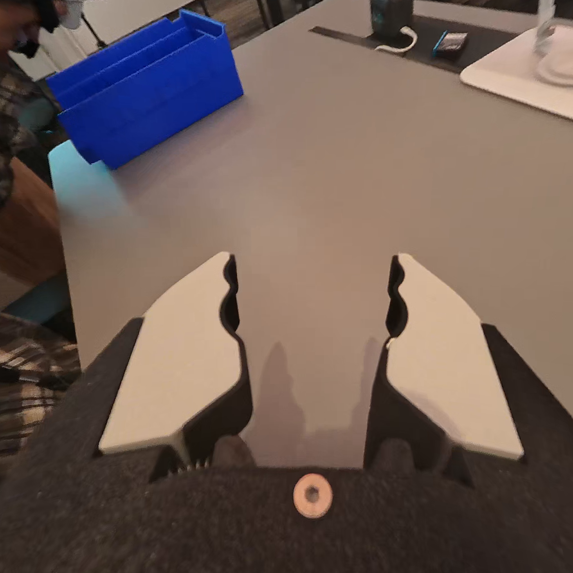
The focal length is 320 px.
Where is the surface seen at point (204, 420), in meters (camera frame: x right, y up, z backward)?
(-0.016, -0.027, -0.067)

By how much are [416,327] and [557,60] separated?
48.6cm

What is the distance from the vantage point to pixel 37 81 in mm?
3769

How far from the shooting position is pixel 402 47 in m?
0.493

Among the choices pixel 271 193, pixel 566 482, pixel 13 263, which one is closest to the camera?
pixel 566 482

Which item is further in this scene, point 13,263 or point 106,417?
point 13,263

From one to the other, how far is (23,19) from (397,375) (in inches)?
23.11

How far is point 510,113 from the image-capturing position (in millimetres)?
336

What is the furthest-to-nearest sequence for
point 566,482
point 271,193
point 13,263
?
point 13,263 > point 271,193 > point 566,482

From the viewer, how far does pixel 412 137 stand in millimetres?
367

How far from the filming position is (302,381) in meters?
0.252

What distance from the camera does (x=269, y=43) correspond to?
2.186ft

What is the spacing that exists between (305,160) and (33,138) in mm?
431

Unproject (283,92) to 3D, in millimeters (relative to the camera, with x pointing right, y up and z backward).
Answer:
(-1, 326, -528)

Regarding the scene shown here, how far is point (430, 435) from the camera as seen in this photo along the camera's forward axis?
0.202 feet

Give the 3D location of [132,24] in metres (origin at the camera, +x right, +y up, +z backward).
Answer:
(-1.853, 3.221, -3.999)

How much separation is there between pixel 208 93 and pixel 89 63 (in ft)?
0.812

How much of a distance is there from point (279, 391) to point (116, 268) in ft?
0.887

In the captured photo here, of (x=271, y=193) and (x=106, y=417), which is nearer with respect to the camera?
(x=106, y=417)

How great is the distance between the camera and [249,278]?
1.078ft

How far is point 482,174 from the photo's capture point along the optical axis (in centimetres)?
30.2

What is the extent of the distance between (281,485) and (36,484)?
0.042 meters

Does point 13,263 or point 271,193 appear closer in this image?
point 271,193
